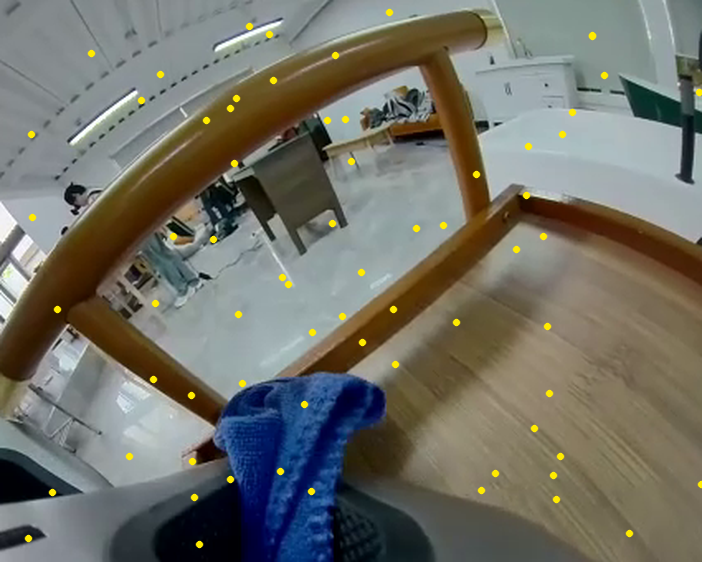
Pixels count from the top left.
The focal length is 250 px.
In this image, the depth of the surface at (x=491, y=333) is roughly 0.4 ft.
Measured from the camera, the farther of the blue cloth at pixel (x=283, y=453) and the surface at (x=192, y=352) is the surface at (x=192, y=352).
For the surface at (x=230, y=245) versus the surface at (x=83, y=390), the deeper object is the surface at (x=230, y=245).
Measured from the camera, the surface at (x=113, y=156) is 10.9 ft away.
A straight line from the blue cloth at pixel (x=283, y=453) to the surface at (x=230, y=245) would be 11.7 ft long.
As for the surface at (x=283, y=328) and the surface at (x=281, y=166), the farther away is the surface at (x=281, y=166).
